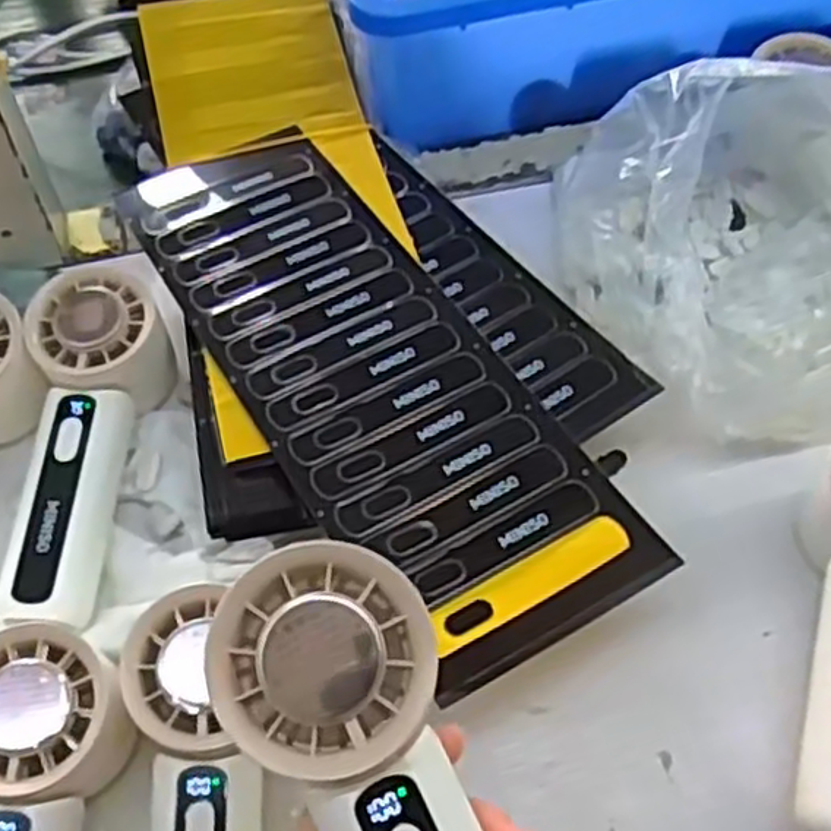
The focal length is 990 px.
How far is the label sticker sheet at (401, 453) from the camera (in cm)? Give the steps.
Opposite edges: (208, 160), (563, 639)
Actual span ≈ 26.1 cm
Apparent span = √((563 - 208)² + (639 - 160)²) = 596 px
Depth = focal length × actual span / apparent span = 990 × 26.1 / 596 = 43.4 cm
